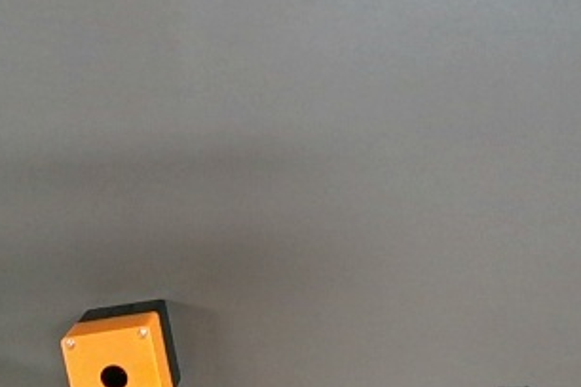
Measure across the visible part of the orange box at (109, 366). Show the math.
Real span ≈ 8.5 cm
Edge pixels: (69, 375), (175, 354)
Apparent span = √((175 - 69)² + (375 - 354)²) = 108 px
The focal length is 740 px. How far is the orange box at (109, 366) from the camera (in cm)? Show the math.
Depth = focal length · real span / apparent span = 740 · 8.5 / 108 = 58.2 cm
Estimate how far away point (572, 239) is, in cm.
63.4
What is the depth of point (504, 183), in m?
0.628
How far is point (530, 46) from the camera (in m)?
0.612
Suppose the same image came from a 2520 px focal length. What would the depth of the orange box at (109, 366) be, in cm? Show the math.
Depth = focal length · real span / apparent span = 2520 · 8.5 / 108 = 198.3 cm
